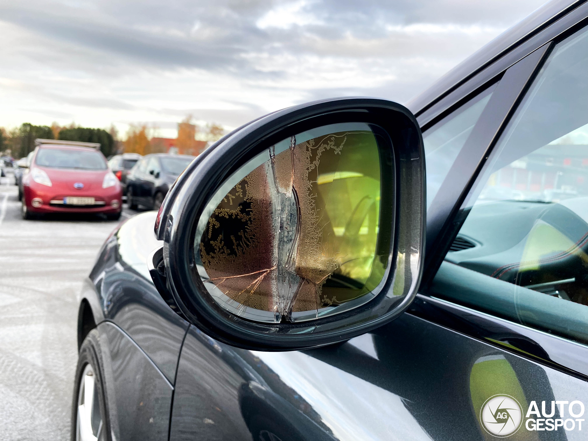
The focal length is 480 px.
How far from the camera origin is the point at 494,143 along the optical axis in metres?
1.07

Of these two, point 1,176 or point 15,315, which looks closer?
point 15,315

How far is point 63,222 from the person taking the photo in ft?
36.3

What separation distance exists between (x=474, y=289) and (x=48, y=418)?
2.68 m

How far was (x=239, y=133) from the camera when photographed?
0.81m

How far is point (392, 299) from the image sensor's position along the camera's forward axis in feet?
3.25

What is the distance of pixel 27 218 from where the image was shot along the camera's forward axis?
11.0m

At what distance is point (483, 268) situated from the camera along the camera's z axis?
43.7 inches

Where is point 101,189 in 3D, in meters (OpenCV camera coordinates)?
(-4.36, -0.70, 10.90)

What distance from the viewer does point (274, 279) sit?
865mm

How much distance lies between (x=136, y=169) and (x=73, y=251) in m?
7.14

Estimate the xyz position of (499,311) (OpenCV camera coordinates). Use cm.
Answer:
(41, 18, 97)

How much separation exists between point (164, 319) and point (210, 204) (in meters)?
0.81

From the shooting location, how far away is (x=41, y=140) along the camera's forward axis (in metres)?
13.8

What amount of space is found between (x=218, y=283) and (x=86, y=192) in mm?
10874

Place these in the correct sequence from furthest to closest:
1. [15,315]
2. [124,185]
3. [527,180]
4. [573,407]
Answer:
1. [124,185]
2. [15,315]
3. [527,180]
4. [573,407]

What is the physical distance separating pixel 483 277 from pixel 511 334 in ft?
0.71

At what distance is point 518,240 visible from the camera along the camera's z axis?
108 centimetres

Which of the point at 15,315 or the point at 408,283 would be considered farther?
the point at 15,315

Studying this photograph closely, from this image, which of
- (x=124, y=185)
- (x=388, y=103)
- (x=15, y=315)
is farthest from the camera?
(x=124, y=185)

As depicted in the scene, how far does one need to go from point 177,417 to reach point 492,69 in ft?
3.88

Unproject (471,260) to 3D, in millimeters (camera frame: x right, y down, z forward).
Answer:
(424, 96, 1150)

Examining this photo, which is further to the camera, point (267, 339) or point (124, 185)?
point (124, 185)
